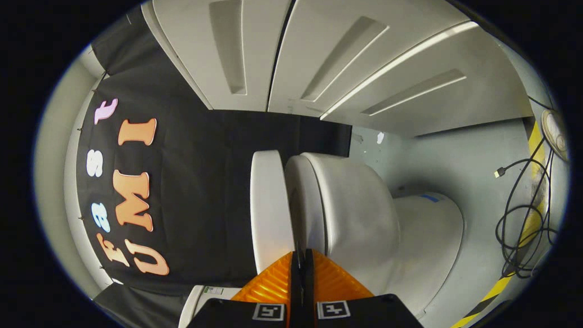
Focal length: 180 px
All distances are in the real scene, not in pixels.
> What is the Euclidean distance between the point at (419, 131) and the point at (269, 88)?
13.6 in.
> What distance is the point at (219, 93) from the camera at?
11.2 in.
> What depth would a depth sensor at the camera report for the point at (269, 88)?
10.6 in.
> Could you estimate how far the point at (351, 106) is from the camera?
11.5 in.
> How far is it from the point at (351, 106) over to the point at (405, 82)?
4.9 in.
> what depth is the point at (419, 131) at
13.8 in.
